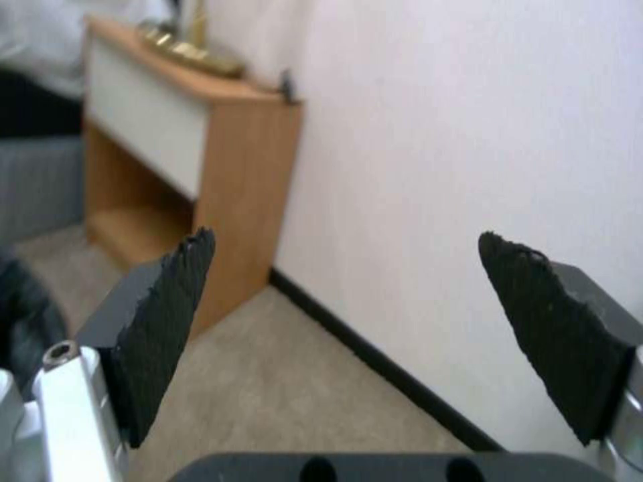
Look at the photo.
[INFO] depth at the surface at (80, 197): 89.6 cm.
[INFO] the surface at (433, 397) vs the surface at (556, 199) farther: The surface at (433, 397).
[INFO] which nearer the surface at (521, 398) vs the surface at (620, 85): The surface at (620, 85).
